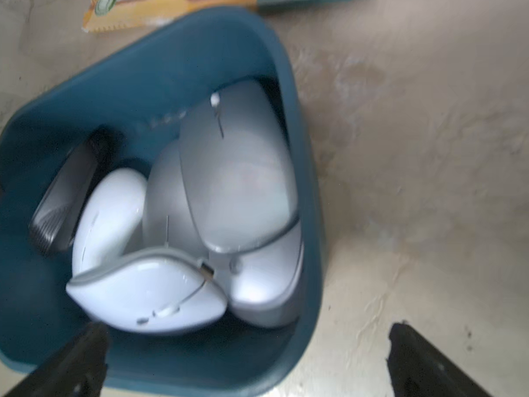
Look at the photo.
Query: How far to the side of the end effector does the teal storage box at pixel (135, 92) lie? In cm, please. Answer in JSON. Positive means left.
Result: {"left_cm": 7.9}
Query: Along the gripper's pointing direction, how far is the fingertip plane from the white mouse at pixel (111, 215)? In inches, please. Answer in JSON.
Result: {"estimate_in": 4.2}
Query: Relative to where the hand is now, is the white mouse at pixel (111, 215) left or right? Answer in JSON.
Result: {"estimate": "left"}
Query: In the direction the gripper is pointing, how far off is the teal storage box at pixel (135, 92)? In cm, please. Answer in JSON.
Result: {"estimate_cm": 14.0}
